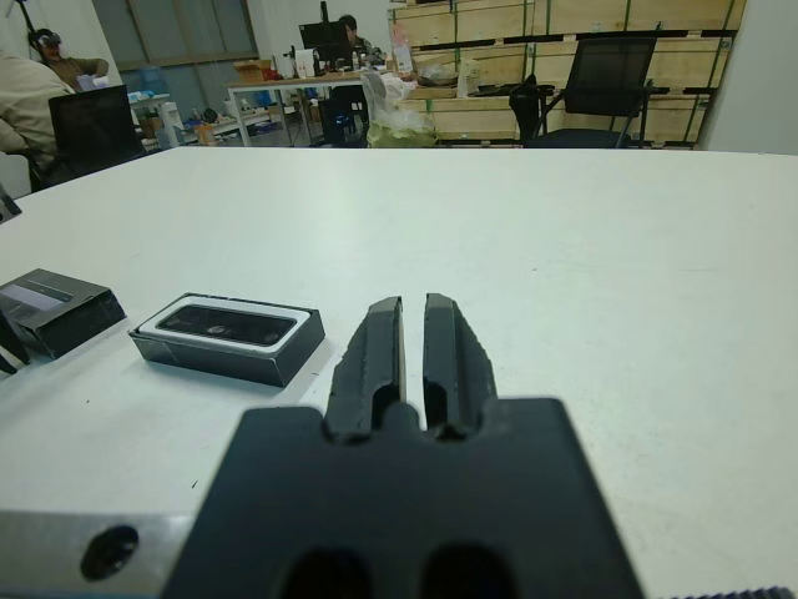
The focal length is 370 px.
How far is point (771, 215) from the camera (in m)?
0.342
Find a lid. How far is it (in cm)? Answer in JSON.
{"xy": [56, 306], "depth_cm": 24.9}
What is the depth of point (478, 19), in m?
2.358
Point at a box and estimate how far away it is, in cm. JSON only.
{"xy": [226, 356], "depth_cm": 20.7}
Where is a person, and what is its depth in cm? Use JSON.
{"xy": [38, 87], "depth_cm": 163.7}
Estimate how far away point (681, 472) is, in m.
0.152
